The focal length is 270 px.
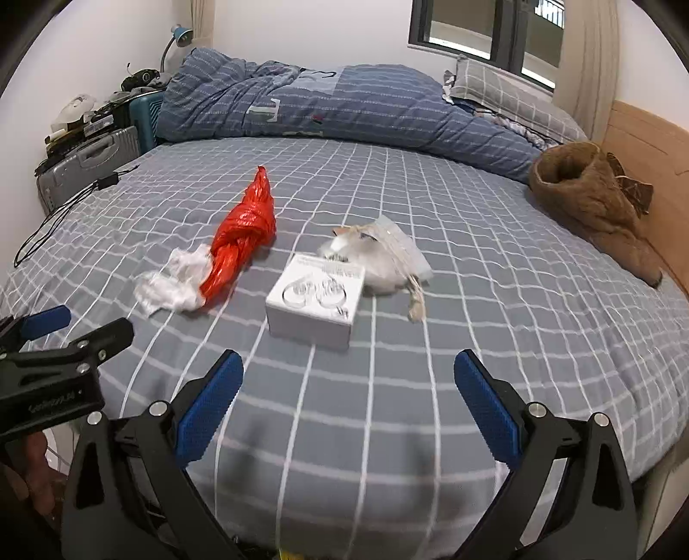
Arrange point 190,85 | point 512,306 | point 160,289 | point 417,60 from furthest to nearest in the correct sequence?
point 417,60 > point 190,85 > point 512,306 > point 160,289

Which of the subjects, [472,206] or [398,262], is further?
[472,206]

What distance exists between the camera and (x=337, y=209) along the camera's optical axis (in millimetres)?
405

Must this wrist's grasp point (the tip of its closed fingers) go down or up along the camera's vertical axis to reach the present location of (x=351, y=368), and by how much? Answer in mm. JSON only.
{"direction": "down", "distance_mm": 32}

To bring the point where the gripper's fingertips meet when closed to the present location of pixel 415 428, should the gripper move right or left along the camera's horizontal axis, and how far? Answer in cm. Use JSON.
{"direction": "right", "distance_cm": 4.4}

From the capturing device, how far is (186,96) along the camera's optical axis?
643mm

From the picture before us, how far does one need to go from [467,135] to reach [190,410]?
0.934 meters

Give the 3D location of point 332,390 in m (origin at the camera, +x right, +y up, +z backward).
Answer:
(-0.014, -0.080, -0.183)

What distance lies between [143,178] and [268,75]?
651mm

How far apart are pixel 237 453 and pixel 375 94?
3.008 feet

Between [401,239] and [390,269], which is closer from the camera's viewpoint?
[390,269]

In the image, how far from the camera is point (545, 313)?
0.269 meters

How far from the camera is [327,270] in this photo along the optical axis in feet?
0.758

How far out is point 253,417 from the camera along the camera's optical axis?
0.159 m

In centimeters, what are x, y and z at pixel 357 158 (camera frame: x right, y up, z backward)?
(1.7, 33.2, -66.9)

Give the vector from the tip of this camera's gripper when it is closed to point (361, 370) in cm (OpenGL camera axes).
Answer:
(0.7, -3.3, -7.0)

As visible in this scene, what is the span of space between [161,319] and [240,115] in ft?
2.836

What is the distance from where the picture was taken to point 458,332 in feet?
0.779

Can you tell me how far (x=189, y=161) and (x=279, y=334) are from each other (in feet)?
2.242

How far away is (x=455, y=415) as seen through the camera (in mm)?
168

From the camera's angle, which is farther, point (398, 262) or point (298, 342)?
point (398, 262)

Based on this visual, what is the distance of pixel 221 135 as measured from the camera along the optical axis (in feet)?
2.645

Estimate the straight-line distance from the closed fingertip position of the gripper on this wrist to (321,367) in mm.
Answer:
81

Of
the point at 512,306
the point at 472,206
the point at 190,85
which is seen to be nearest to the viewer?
the point at 512,306

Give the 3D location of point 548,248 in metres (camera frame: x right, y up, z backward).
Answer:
(0.370, 0.061, -0.395)

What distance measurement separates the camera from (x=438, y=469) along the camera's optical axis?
138 millimetres

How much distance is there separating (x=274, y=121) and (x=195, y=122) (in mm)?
317
